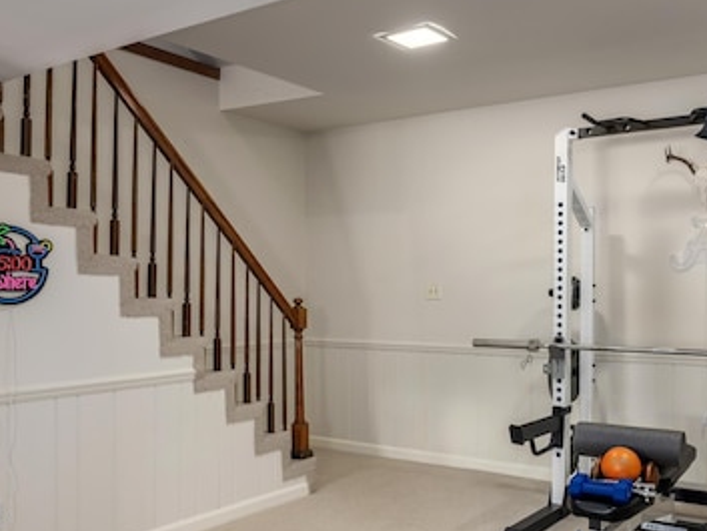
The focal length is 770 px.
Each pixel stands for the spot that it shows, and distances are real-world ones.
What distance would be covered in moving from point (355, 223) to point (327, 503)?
2.26 m

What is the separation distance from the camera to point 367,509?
170 inches

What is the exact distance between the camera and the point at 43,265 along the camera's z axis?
349 centimetres

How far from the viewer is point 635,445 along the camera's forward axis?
3.28m

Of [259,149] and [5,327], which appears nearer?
[5,327]

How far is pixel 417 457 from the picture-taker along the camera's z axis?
18.0ft

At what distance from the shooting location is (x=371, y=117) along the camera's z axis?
560 cm

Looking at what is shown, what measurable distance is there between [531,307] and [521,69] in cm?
156

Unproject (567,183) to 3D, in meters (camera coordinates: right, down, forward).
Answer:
(1.14, -0.44, 4.02)

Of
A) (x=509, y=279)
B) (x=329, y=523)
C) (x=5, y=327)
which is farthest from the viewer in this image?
(x=509, y=279)

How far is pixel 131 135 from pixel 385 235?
74.0 inches

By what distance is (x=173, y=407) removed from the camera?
3.96m

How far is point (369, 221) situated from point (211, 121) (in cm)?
133

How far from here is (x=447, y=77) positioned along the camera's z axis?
4.55 meters

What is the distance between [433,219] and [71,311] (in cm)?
270

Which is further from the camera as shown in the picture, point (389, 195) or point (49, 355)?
point (389, 195)

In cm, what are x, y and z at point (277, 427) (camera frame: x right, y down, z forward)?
(-51, 110, 522)

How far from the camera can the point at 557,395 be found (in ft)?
13.2

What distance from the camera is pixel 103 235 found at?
15.3ft

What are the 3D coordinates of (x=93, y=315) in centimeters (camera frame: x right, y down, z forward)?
(-119, 24, 366)

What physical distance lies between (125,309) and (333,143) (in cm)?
270

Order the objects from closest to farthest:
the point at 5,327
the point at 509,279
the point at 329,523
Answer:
1. the point at 5,327
2. the point at 329,523
3. the point at 509,279
